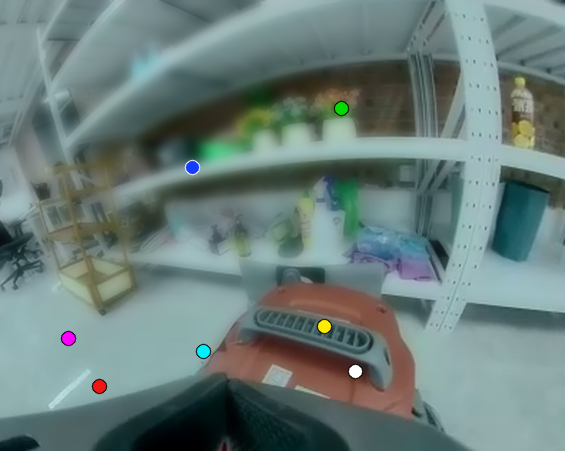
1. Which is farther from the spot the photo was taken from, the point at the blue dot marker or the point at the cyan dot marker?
the point at the blue dot marker
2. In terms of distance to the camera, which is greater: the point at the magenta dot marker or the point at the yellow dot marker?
the point at the magenta dot marker
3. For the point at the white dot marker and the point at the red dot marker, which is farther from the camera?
the point at the red dot marker
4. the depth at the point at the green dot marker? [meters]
approx. 0.802m
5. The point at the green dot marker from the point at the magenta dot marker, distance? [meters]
approx. 1.632m
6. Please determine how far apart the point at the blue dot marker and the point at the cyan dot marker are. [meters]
approx. 0.714m
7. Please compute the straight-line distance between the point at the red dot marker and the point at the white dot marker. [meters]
approx. 0.906m
